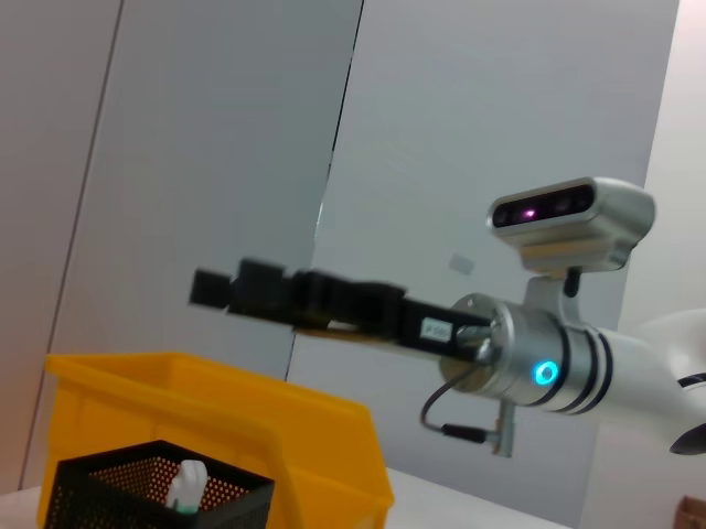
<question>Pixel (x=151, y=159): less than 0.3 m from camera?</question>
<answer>no</answer>
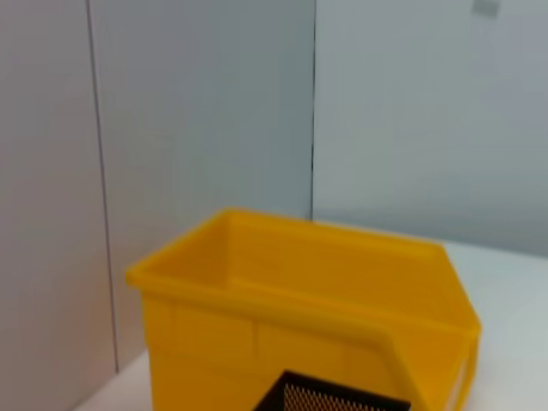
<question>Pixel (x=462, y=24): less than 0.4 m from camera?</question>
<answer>no</answer>
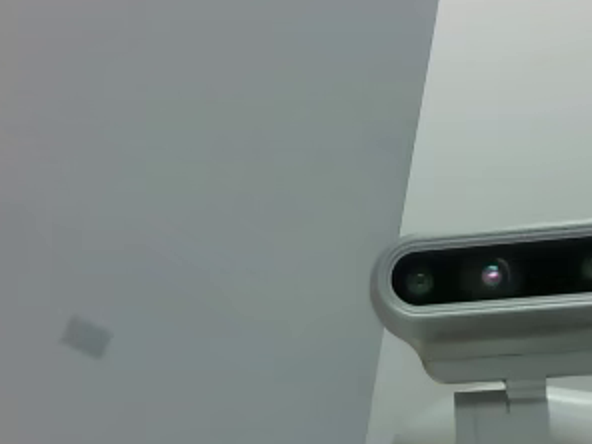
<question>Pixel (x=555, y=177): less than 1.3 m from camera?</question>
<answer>no</answer>
